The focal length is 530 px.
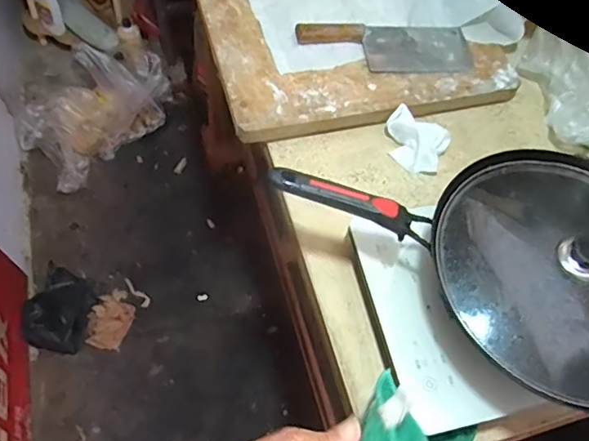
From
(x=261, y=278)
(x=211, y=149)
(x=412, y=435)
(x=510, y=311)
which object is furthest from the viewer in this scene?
(x=211, y=149)

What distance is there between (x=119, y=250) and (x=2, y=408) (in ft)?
1.741

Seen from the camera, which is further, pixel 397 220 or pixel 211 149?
pixel 211 149

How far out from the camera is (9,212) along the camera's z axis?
1.492 metres

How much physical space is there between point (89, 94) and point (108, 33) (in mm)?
257

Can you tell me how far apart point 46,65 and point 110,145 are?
54.2 cm

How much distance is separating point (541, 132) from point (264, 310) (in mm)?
867

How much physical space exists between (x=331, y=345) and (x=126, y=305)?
93.6 centimetres

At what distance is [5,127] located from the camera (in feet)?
5.398

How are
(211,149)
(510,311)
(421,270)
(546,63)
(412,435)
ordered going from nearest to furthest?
(412,435), (510,311), (421,270), (546,63), (211,149)

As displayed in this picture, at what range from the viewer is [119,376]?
136.6 centimetres

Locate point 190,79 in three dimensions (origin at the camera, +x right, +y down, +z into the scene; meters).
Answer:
(-0.352, -0.478, 1.786)

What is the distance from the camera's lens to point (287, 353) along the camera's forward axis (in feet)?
4.525

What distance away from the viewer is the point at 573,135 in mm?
830

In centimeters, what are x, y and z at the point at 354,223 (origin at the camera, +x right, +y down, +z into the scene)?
(8.0, 0.4, 69.7)

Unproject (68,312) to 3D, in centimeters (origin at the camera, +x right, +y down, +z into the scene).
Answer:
(-58.7, 23.8, 136.5)

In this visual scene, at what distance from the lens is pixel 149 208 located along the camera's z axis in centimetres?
160.5

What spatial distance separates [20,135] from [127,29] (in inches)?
19.12

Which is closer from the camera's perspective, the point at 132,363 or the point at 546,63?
the point at 546,63

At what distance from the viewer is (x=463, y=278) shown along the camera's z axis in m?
0.575

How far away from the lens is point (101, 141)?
1.634 metres

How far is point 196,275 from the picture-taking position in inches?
59.92
